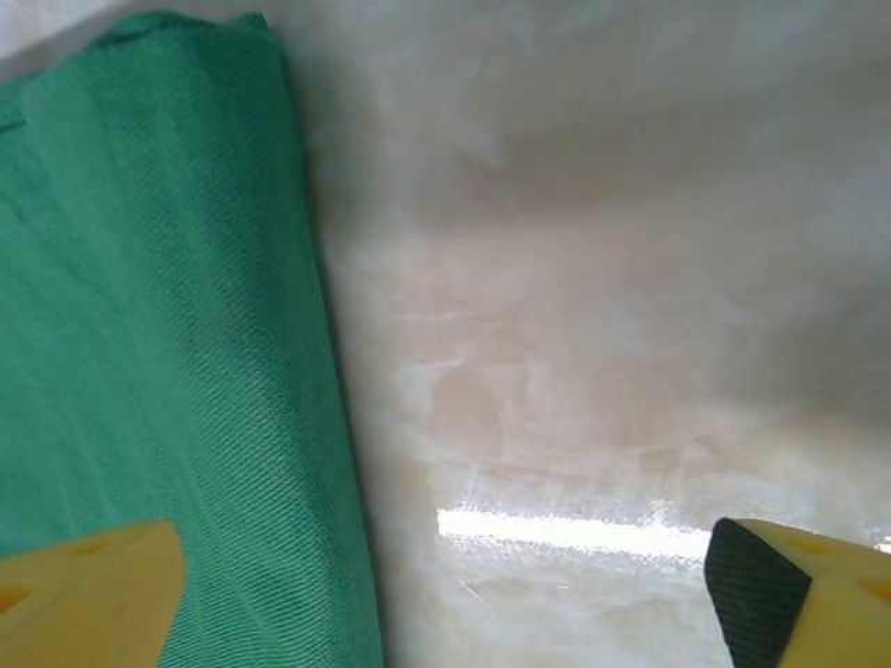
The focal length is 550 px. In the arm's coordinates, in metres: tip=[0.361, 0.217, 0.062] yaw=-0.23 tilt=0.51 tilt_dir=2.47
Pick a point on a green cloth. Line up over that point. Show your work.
Green cloth: pixel (171, 390)
Where the gripper would land: (538, 438)
Offset right in the image: about -0.093 m
Offset up in the image: about 0.008 m
Image right, in the arm's axes = (cos(yaw), sin(yaw)) = (cos(-0.23), sin(-0.23)) = (0.974, -0.228)
Image up, in the arm's axes = (-sin(yaw), cos(yaw)) = (0.228, 0.974)
Move = offset right * image right + offset up * image up = -0.093 * (0.974, -0.228) + 0.008 * (0.228, 0.974) = (-0.089, 0.029) m
New position = tip + move = (0.361, 0.217) + (-0.089, 0.029) = (0.272, 0.246) m
Distance to move = sqrt((-0.089)^2 + 0.029^2) = 0.094 m
Already lined up (within 0.02 m)? 0.094 >= 0.02, so no
